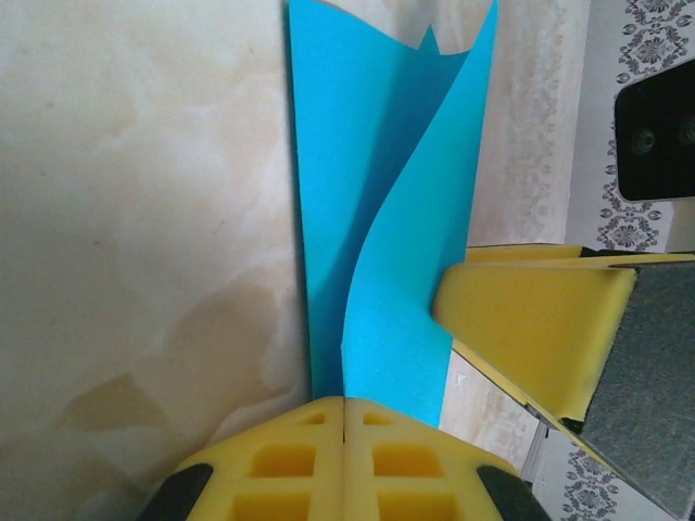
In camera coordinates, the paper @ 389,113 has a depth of 3.9 inches.
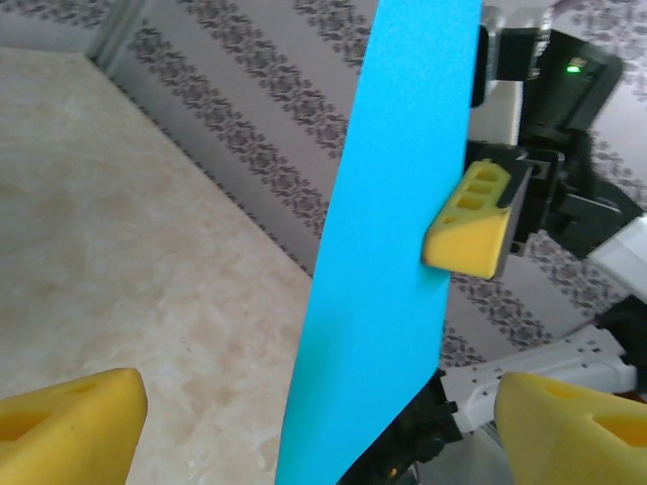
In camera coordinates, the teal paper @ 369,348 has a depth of 5.8 inches.
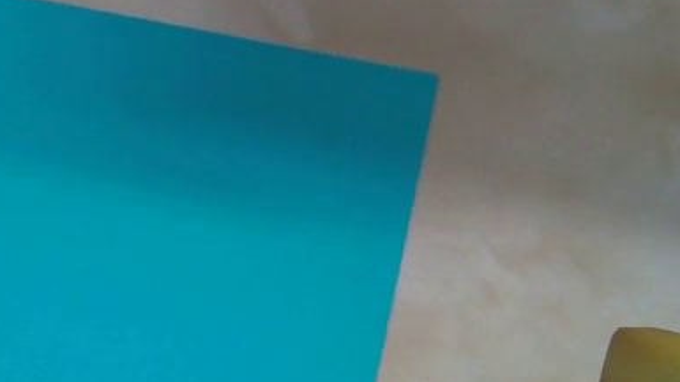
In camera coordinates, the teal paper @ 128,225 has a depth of 5.8 inches.
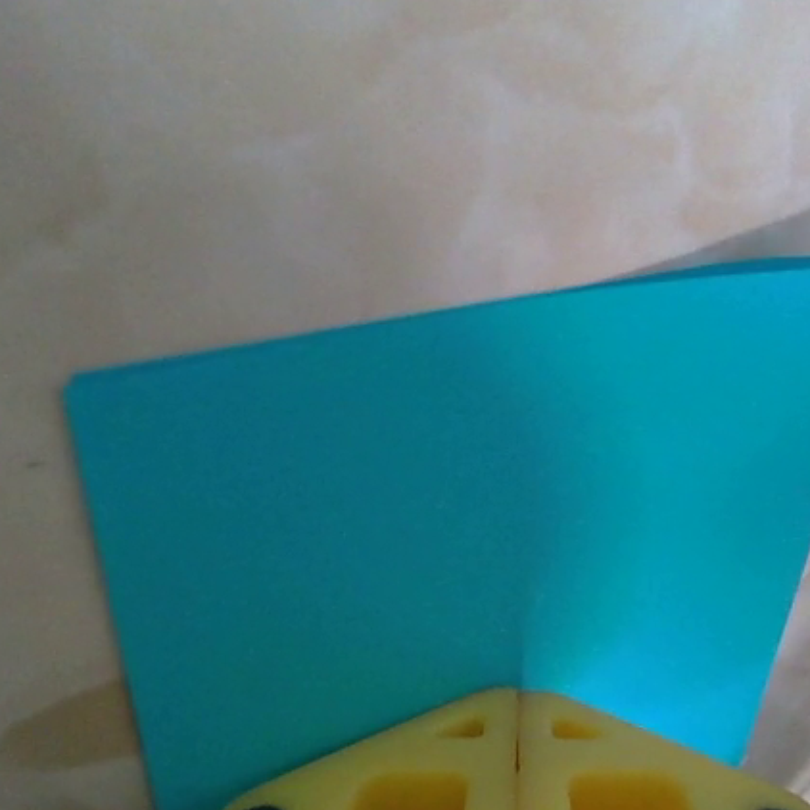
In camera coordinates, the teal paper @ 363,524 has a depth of 2.6 inches.
